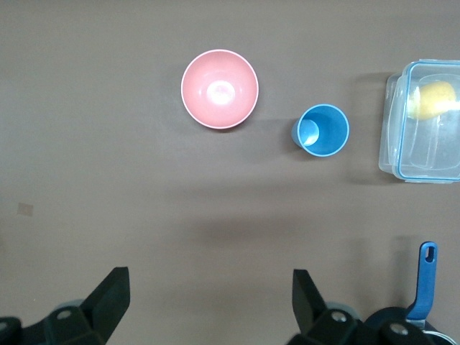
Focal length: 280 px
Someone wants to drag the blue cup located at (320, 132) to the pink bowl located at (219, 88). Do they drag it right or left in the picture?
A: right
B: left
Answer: B: left
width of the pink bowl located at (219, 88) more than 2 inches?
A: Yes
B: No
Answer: A: Yes
